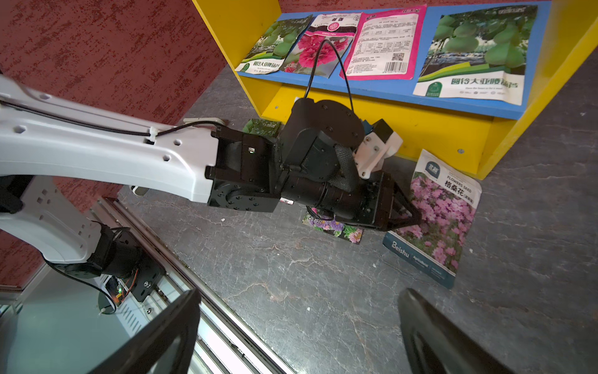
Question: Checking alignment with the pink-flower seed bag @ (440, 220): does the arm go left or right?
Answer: Pretty sure it's right.

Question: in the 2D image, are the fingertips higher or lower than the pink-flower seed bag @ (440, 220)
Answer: The fingertips are lower in the 2D image.

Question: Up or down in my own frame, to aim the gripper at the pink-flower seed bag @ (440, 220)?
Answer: You'd move down.

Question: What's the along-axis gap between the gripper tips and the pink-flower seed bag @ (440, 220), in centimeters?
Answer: 21 cm forward.

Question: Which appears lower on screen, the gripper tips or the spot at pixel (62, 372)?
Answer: In the frame, the spot at pixel (62, 372) appears lower than the gripper tips.

